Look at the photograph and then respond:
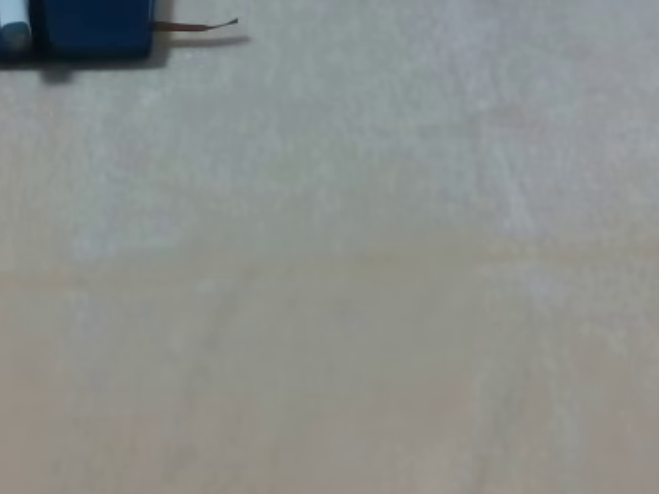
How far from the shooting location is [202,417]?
38.0cm

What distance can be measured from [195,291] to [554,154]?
179mm

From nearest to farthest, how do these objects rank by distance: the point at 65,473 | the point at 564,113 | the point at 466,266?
1. the point at 65,473
2. the point at 466,266
3. the point at 564,113

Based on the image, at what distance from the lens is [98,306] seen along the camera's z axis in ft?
1.34

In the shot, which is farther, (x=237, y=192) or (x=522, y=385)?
(x=237, y=192)

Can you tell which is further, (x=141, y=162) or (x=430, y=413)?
(x=141, y=162)

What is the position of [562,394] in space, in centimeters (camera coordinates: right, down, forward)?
(8.9, 5.6, 39.3)

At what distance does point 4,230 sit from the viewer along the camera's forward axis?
0.43 meters

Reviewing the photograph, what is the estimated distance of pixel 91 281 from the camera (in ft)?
1.36

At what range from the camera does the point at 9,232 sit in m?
0.43

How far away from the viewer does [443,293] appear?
0.42 metres

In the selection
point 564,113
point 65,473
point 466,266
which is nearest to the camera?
point 65,473

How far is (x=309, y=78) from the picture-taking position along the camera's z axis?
49.6 cm

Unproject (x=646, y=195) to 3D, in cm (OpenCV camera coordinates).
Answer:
(14.0, -2.3, 45.5)

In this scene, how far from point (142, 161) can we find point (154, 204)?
27 millimetres

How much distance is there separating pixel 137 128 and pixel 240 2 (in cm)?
10.5

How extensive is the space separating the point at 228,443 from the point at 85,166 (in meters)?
0.16

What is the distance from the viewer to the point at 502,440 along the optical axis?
0.38 m

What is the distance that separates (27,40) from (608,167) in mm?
280

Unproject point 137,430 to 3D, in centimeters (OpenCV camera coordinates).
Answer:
(-7.2, 6.9, 37.6)

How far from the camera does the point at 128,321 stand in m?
0.41

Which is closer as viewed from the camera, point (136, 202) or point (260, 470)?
point (260, 470)

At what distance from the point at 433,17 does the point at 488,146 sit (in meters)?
0.09
